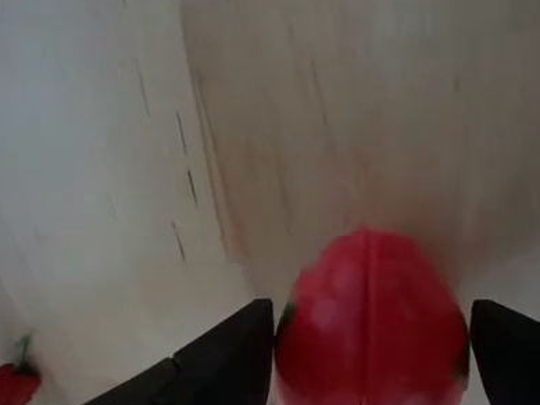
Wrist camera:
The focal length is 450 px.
How far are the pincers' tips from the red toy fruit at (374,332), in centimetres?

2.1 centimetres

